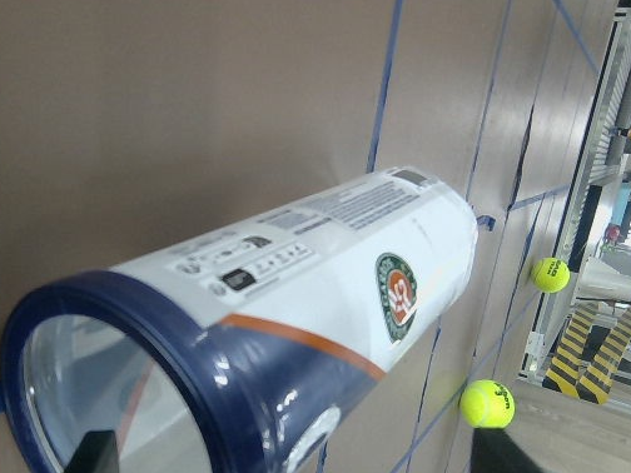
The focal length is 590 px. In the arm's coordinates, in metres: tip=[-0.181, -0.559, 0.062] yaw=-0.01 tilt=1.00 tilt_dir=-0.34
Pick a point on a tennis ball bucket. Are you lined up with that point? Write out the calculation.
Tennis ball bucket: at (223, 349)
Where the gripper would land if lowered straight down: (167, 378)
Gap right in the image ~ -0.024 m (as if seen from straight overhead; perspective puts the point's pixel right of the landing spot)
Gap up in the image ~ 0.041 m
Image right, in the arm's axes = (cos(yaw), sin(yaw)) = (cos(-0.01), sin(-0.01)) = (1.000, -0.010)
Image up, in the arm's axes = (-sin(yaw), cos(yaw)) = (0.010, 1.000)
Move = gap right * image right + gap up * image up = -0.024 * (1.000, -0.010) + 0.041 * (0.010, 1.000) = (-0.024, 0.041) m
New position = tip + move = (-0.181, -0.559) + (-0.024, 0.041) = (-0.205, -0.518) m
Length of the move = sqrt((-0.024)**2 + 0.041**2) = 0.048 m
Lined up (within 0.02 m)? 0.048 >= 0.02, so no
